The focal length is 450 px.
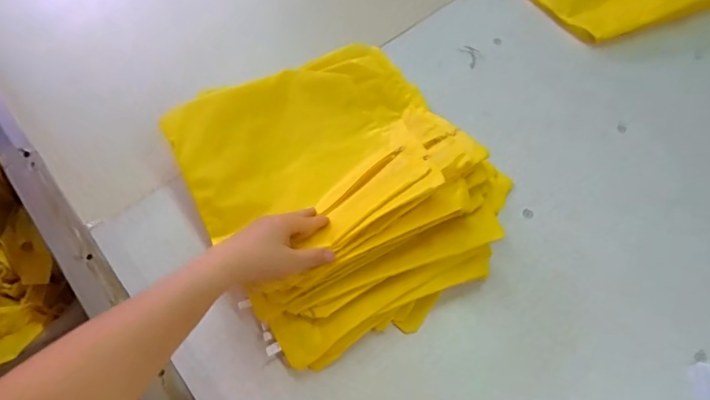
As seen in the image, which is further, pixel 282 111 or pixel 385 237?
pixel 282 111

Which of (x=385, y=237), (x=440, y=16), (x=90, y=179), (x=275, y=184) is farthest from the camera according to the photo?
(x=440, y=16)

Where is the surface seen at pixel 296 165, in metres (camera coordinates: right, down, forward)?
(-0.079, -0.046, 0.602)

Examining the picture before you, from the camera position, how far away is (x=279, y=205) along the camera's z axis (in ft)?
1.898

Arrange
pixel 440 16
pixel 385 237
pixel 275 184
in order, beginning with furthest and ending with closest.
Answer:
pixel 440 16 → pixel 275 184 → pixel 385 237

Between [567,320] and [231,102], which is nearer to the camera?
[567,320]

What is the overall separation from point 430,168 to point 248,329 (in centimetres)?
27.6

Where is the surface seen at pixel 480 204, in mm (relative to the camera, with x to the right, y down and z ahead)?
(151, 5, 539)

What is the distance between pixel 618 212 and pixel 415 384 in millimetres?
345

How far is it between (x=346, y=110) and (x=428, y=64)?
0.623 feet

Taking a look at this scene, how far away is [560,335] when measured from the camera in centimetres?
52.4

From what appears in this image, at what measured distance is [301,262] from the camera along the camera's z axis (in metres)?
0.450

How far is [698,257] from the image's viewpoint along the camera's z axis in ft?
1.788

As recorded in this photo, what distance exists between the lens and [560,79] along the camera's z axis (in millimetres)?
694

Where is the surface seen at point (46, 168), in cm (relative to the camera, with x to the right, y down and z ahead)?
(-43.7, -4.5, 63.7)

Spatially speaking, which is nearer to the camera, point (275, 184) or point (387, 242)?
point (387, 242)

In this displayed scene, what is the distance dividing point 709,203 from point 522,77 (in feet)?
0.990

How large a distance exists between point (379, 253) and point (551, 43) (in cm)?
47.6

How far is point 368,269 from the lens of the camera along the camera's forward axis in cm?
50.3

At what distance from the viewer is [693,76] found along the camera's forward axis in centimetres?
70.0

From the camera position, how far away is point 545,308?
0.533 metres

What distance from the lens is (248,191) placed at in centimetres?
57.5

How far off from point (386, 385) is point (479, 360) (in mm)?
111
